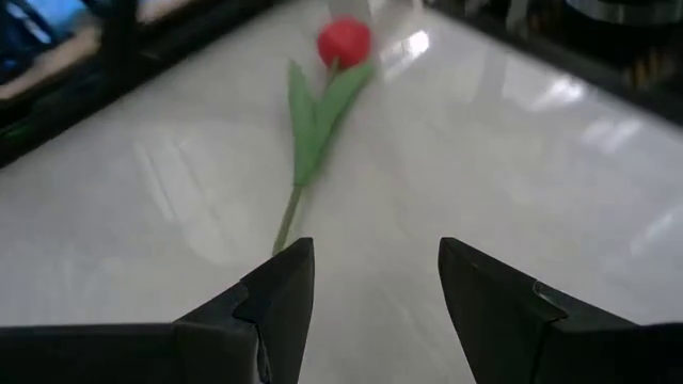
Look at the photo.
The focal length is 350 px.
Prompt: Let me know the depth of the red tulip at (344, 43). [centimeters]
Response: 23.2 centimeters

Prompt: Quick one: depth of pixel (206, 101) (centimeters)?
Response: 26.6 centimeters

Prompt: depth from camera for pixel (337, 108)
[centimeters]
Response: 21.3 centimeters

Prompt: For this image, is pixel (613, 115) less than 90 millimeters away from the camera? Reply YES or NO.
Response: NO

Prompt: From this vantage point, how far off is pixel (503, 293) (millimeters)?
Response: 70 millimeters

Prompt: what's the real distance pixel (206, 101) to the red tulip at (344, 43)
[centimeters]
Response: 11.6 centimeters

